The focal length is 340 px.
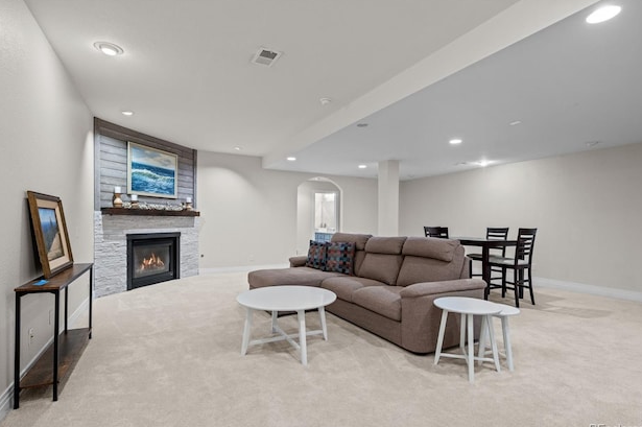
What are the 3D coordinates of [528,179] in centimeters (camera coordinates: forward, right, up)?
(642, 394, 65)

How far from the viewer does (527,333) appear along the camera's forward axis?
3.35 metres

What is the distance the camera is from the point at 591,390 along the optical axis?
2.21 m

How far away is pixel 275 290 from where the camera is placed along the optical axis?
10.5 feet

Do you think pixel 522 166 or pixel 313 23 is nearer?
pixel 313 23

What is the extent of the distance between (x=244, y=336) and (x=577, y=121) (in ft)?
14.5

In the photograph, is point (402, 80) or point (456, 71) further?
point (402, 80)

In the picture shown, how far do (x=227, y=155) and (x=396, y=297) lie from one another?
5385 millimetres

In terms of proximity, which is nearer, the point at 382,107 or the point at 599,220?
the point at 382,107

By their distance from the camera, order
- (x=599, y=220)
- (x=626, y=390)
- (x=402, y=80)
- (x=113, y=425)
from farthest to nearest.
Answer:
(x=599, y=220) > (x=402, y=80) > (x=626, y=390) > (x=113, y=425)

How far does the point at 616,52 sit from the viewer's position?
2494mm

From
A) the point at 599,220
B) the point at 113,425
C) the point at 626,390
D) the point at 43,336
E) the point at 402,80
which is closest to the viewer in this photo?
the point at 113,425

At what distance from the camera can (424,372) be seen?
8.06 feet

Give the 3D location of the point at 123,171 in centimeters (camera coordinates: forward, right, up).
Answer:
(541, -314, 66)

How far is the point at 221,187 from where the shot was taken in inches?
283

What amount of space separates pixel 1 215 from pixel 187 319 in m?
2.17

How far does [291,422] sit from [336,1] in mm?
2606

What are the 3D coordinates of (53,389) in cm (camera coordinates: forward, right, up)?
(208, -163, -108)

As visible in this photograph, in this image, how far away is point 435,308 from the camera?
2.78 meters

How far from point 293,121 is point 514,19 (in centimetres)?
320

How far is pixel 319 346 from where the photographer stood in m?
2.94

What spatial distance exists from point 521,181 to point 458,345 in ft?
15.7

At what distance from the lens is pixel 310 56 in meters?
3.04
